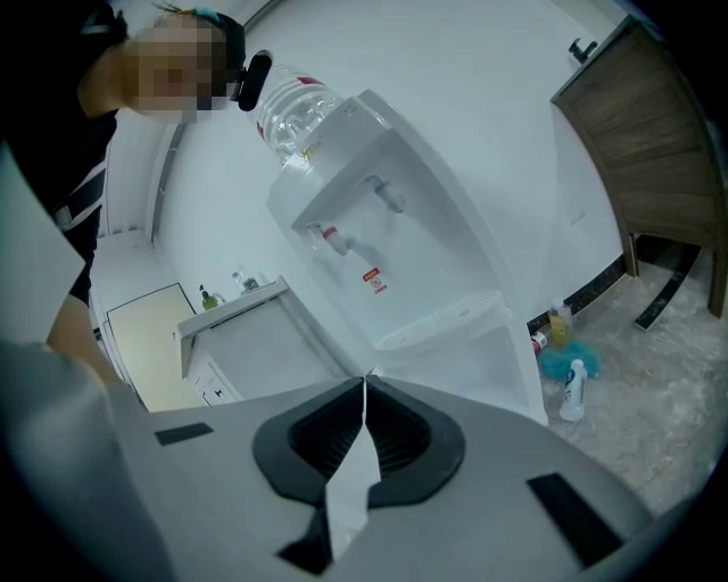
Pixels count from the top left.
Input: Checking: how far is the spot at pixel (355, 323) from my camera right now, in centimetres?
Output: 33.9 centimetres
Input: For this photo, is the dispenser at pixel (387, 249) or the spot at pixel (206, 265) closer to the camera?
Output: The dispenser at pixel (387, 249)
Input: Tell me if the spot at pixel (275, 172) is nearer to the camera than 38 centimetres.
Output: No
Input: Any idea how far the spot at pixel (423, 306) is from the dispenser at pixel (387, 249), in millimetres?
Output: 120 millimetres
